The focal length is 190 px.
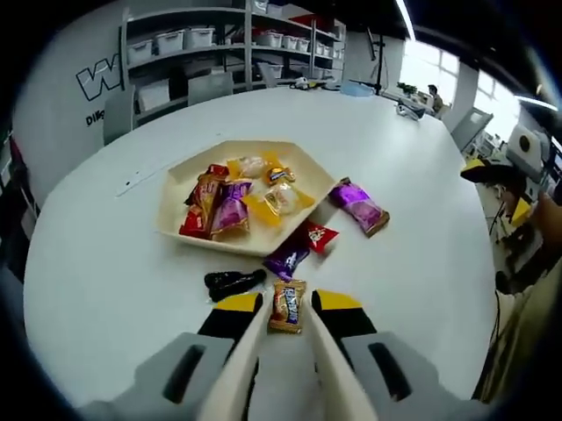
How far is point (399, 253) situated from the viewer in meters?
0.17

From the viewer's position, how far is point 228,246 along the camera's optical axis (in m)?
0.14

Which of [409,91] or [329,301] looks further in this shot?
[409,91]

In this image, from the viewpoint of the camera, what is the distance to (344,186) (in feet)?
0.72

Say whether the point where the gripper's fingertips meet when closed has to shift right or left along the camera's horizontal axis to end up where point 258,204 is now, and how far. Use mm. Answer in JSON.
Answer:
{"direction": "left", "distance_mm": 23}

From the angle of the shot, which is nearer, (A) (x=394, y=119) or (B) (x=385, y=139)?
(B) (x=385, y=139)

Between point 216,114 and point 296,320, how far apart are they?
25.47 inches

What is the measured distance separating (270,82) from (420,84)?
171.84 inches

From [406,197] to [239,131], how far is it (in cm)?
38.0

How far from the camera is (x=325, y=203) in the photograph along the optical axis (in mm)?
223

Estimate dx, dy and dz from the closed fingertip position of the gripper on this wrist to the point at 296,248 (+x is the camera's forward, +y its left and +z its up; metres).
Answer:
(0.038, -0.013, 0.016)

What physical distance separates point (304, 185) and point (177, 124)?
53.8cm

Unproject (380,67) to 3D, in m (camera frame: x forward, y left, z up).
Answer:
(1.322, -1.017, 1.521)

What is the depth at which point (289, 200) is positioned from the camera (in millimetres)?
190

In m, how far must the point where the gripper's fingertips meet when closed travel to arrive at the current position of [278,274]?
0.02

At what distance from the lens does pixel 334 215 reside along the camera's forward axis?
8.24 inches

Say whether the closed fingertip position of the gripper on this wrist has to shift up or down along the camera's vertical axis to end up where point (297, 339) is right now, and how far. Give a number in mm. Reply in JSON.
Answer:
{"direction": "down", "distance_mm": 48}

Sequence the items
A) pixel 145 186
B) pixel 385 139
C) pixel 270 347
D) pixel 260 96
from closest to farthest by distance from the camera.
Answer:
pixel 270 347
pixel 145 186
pixel 385 139
pixel 260 96

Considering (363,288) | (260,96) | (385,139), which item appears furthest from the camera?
(260,96)

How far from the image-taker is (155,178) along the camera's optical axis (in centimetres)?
26.8

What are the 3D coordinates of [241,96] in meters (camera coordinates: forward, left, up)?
(0.849, 0.238, 0.621)

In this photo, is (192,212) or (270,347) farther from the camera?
(192,212)

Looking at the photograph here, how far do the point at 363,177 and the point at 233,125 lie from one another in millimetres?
356

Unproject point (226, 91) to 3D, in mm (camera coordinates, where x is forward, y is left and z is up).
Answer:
(1488, 578, 1169)

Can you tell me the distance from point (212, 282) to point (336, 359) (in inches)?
4.69

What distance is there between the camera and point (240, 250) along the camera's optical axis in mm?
142

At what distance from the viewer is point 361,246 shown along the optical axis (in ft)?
0.58
